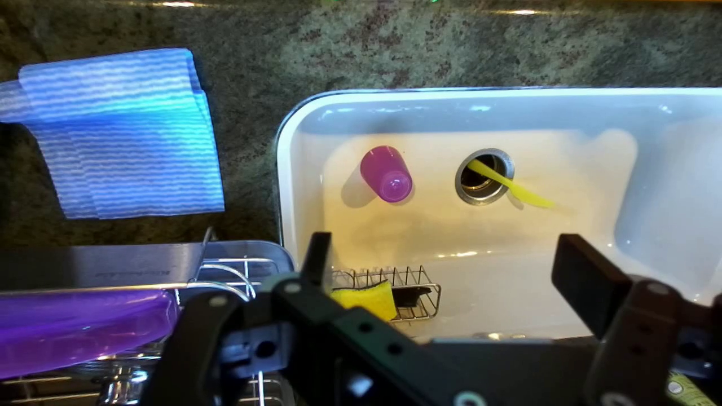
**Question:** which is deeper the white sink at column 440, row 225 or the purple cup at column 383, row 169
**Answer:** white sink

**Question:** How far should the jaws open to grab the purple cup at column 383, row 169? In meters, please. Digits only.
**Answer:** 0.072

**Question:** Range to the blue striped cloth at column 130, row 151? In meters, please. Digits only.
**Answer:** 0.418

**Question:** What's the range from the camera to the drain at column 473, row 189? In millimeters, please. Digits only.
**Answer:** 775

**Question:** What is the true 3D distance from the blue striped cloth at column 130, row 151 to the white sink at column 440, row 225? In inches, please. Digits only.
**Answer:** 21.2

